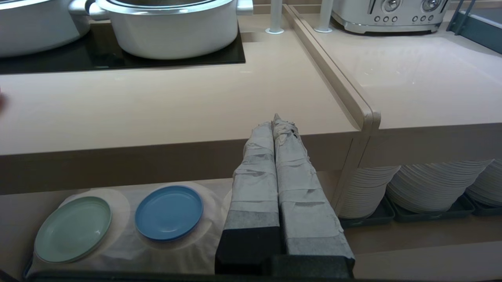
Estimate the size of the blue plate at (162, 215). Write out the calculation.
True size ≈ 19.2 cm
Opposite edges: (135, 224), (202, 202)
Size in the image = sqrt((202 - 135)^2 + (224 - 202)^2) = 71 px
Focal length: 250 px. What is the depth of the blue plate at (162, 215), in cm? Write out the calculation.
Depth = focal length * true size / size in the image = 250 * 19.2 / 71 = 67.6 cm
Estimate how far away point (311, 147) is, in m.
0.403
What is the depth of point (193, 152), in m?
0.386
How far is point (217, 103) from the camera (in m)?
0.453
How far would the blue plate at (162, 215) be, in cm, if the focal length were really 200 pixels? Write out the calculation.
Depth = focal length * true size / size in the image = 200 * 19.2 / 71 = 54.1 cm
